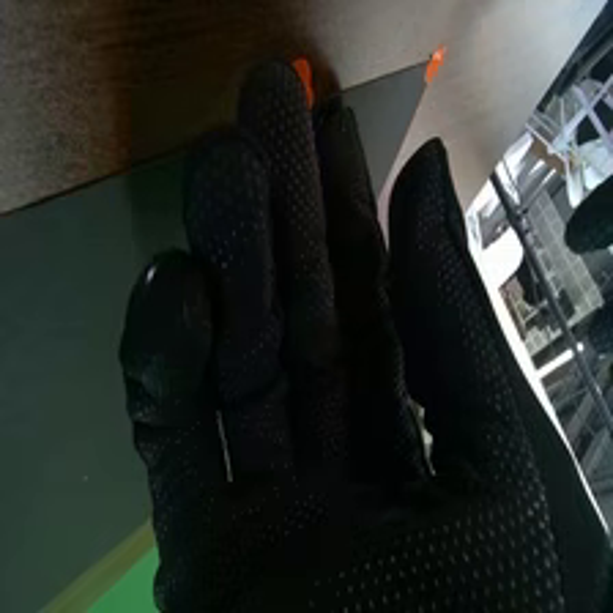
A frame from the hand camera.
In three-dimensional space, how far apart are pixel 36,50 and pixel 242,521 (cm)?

7.7

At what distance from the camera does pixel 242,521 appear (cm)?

7.3

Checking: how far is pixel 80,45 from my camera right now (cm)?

7.4

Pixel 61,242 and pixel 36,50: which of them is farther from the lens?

pixel 61,242

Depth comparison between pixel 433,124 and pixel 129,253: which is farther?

pixel 433,124

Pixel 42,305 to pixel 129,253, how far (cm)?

2.9

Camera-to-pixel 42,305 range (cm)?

10.8

